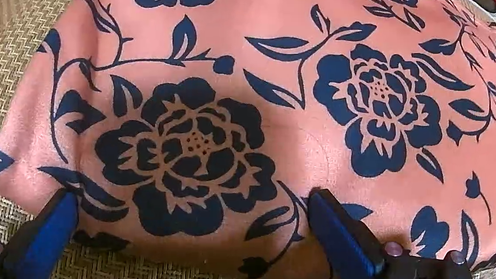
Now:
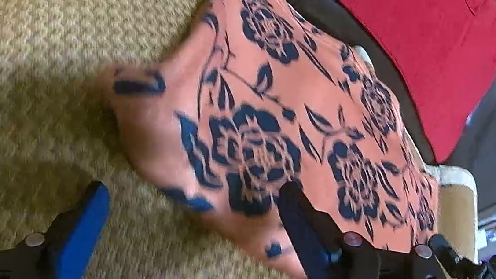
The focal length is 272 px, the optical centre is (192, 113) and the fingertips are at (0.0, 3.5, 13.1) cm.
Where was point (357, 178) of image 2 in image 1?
[381, 96]
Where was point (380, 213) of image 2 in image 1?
[447, 126]
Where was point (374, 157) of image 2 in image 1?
[405, 46]
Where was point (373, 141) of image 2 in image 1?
[395, 22]
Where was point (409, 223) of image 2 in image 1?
out of view
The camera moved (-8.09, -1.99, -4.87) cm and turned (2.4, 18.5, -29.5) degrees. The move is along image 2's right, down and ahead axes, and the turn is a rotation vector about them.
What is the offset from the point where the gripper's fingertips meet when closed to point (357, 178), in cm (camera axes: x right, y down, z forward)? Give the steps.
Match in image 1: (381, 96)
Lens distortion: too large to triangulate
Depth ≈ 18.2 cm
Right of the camera ≈ 13.0 cm
Down from the camera ≈ 5.2 cm
From the fingertips = (right, down, depth) - fingertips = (13.0, 5.2, 18.2) - (0.0, 3.5, 13.1) = (13.0, 1.7, 5.1) cm
Would closing now pinch that exact spot? no
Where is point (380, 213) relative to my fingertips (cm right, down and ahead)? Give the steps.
Match in image 1: (447, 126)
Lens distortion: too large to triangulate
Depth ≈ 17.5 cm
Right of the camera ≈ 15.7 cm
Down from the camera ≈ 8.3 cm
From the fingertips = (right, down, depth) - fingertips = (15.7, 8.3, 17.5) - (0.0, 3.5, 13.1) = (15.7, 4.8, 4.4) cm
Would closing now pinch that exact spot? no
